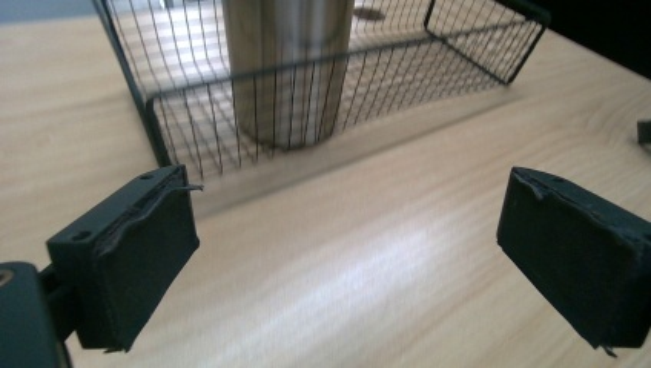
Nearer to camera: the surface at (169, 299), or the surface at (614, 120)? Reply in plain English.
the surface at (169, 299)
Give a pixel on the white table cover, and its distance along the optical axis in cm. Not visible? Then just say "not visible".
not visible
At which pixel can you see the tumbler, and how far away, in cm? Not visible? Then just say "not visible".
(287, 69), 20.2 cm
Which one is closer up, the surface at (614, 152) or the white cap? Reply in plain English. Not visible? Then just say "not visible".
not visible
